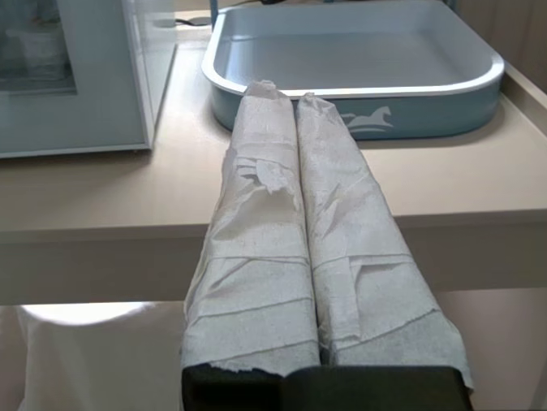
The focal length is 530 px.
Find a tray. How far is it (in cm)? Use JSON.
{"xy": [391, 58], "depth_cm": 75.2}
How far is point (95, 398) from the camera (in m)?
0.73
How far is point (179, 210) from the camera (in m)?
0.47
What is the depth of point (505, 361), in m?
0.68
